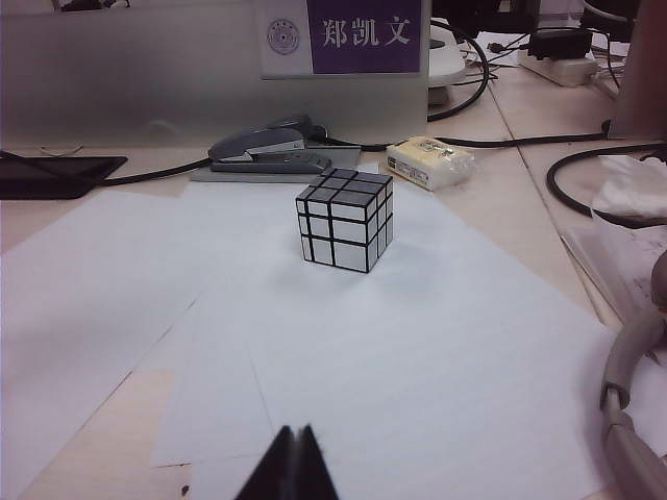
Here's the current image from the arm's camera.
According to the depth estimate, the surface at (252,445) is 25 cm from the camera.
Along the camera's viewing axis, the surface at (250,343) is 31 cm out.
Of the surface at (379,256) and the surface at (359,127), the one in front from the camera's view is the surface at (379,256).
